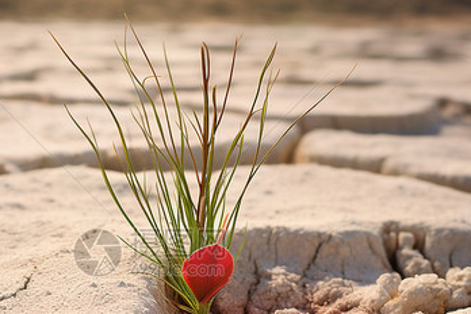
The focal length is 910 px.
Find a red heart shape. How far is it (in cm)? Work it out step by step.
Position in the image: (207, 271)
Edge pixels: (196, 299), (221, 247)
Span in pixels = √((221 - 196)² + (299 - 247)²) = 58 px
True span ≈ 2.3 cm
Distance from the camera = focal length × true span / span in pixels = 910 × 2.3 / 58 = 36.1 cm
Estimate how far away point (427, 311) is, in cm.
38.9
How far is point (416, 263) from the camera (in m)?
0.434
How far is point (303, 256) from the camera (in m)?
0.440
